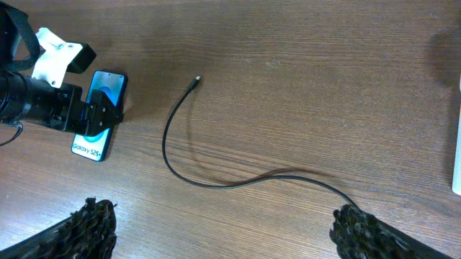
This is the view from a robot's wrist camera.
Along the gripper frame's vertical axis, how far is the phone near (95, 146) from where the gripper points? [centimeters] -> down by 12.3 centimeters
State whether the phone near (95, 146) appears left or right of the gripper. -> left
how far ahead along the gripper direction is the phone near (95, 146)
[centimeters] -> 27.8 centimeters
